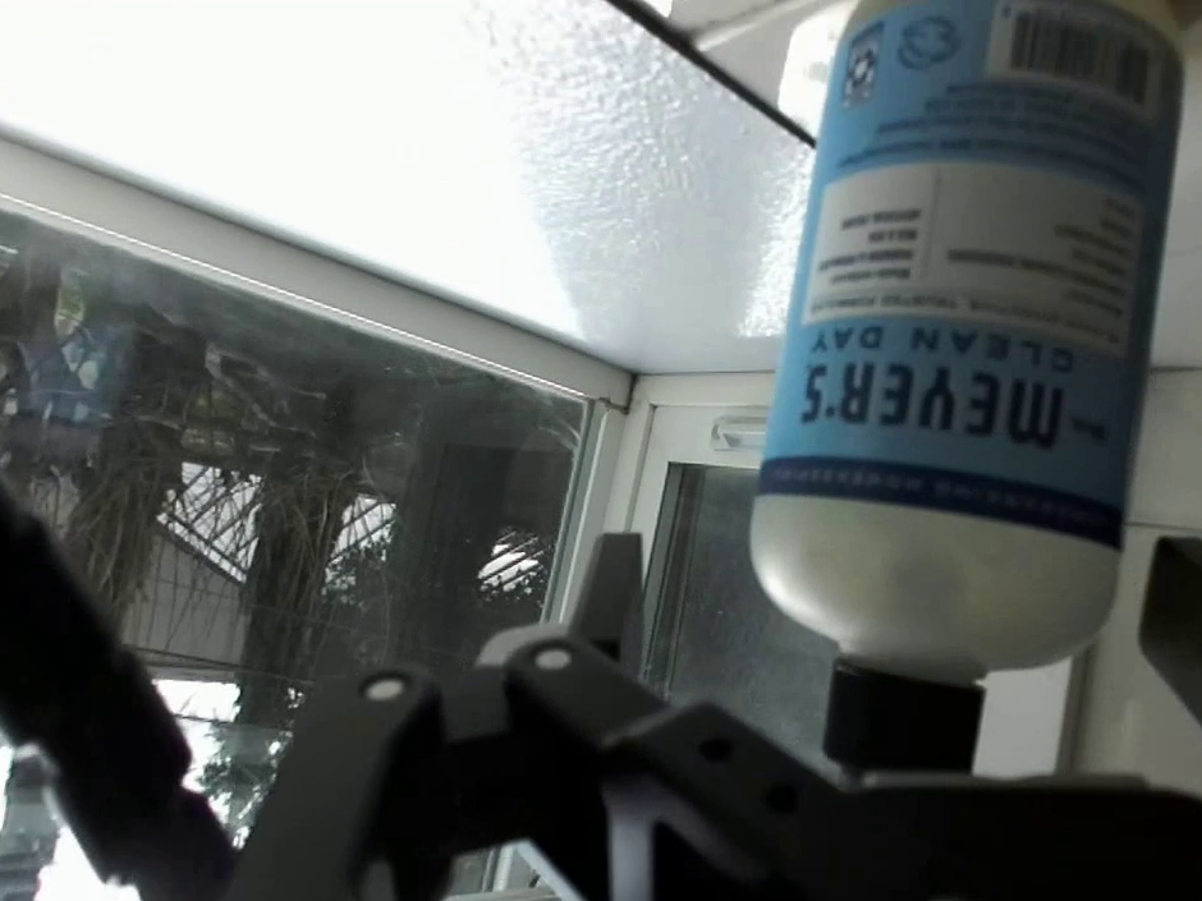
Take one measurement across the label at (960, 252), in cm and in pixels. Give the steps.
Actual size ≈ 5.8 cm
Opposite edges: (806, 229), (1156, 283)
Size in the image = √((1156 − 806)² + (283 − 229)²) = 354 px
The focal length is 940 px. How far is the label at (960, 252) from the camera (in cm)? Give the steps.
Distance from the camera = focal length × actual size ÷ size in the image = 940 × 5.8 ÷ 354 = 15.4 cm
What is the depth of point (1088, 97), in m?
0.145
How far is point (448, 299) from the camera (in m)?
0.517
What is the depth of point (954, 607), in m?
0.147
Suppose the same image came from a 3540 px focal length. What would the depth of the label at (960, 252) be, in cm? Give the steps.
Distance from the camera = focal length × actual size ÷ size in the image = 3540 × 5.8 ÷ 354 = 58.0 cm
